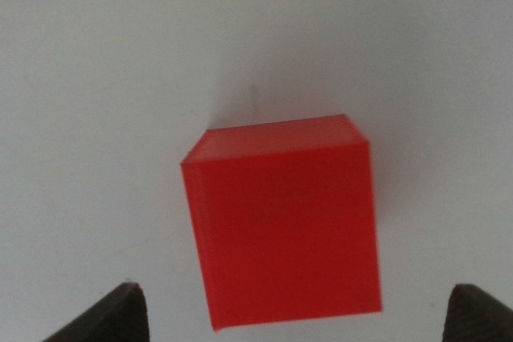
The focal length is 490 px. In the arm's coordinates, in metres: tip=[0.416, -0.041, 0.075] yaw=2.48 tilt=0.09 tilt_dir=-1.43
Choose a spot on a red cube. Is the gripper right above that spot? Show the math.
Red cube: pixel (284, 232)
Where the gripper would land: (296, 279)
Offset right in the picture ≈ -0.003 m
Offset up in the picture ≈ 0.014 m
Picture right, in the arm's axes = (cos(yaw), sin(yaw)) = (cos(2.48), sin(2.48)) = (-0.789, 0.614)
Picture up, in the arm's axes = (-sin(yaw), cos(yaw)) = (-0.614, -0.789)
Move = offset right * picture right + offset up * picture up = -0.003 * (-0.789, 0.614) + 0.014 * (-0.614, -0.789) = (-0.006, -0.013) m
New position = tip + move = (0.416, -0.041) + (-0.006, -0.013) = (0.410, -0.054) m
Length of the move = sqrt((-0.006)^2 + (-0.013)^2) = 0.014 m
Lined up (within 0.02 m)? 0.014 < 0.02, so yes
